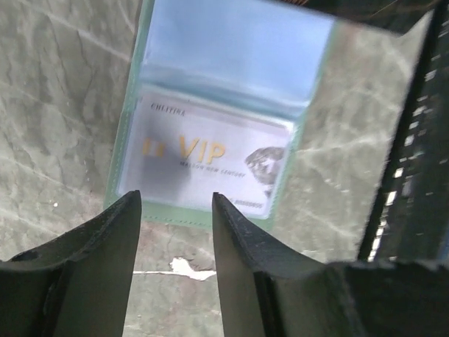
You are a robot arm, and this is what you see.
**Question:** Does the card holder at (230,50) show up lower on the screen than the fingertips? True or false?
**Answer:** False

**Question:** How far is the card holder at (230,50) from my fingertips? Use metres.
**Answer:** 0.081m

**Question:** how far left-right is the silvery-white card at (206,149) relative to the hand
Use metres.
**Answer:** 0.015m to the right

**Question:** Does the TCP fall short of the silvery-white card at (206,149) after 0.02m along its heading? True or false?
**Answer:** True

